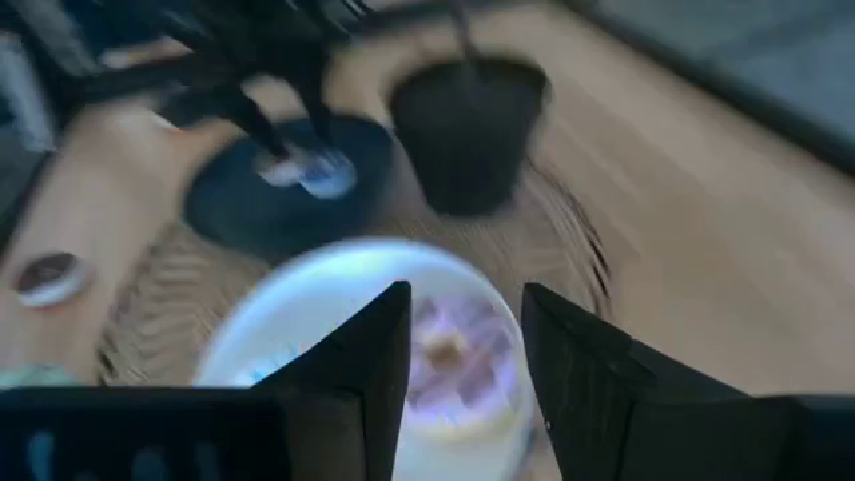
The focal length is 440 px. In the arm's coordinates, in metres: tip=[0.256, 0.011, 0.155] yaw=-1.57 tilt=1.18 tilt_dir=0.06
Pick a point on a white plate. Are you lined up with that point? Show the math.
White plate: at (325, 285)
Spot straight below the gripper: below the image
Error right in the image ≈ -0.105 m
Error up in the image ≈ 0.141 m
Image right, in the arm's axes = (cos(yaw), sin(yaw)) = (cos(-1.57), sin(-1.57)) = (0.001, -1.000)
Image up, in the arm's axes = (-sin(yaw), cos(yaw)) = (1.000, 0.001)
Move = error right × image right + error up × image up = -0.105 × (0.001, -1.000) + 0.141 × (1.000, 0.001) = (0.141, 0.105) m
Target = tip + move = (0.256, 0.011) + (0.141, 0.105) = (0.397, 0.116) m
Distance to move = √(0.141² + 0.105²) = 0.176 m
Lined up (within 0.02 m)? 0.176 ≥ 0.02, so no
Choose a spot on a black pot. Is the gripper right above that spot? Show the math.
Black pot: at (464, 114)
Spot straight below the gripper: below the image
Error right in the image ≈ 0.006 m
Error up in the image ≈ 0.230 m
Image right, in the arm's axes = (cos(yaw), sin(yaw)) = (cos(-1.57), sin(-1.57)) = (0.001, -1.000)
Image up, in the arm's axes = (-sin(yaw), cos(yaw)) = (1.000, 0.001)
Move = error right × image right + error up × image up = 0.006 × (0.001, -1.000) + 0.230 × (1.000, 0.001) = (0.230, -0.006) m
Target = tip + move = (0.256, 0.011) + (0.230, -0.006) = (0.486, 0.005) m
Distance to move = √(0.230² + (-0.006)²) = 0.230 m
Lined up (within 0.02 m)? 0.230 ≥ 0.02, so no
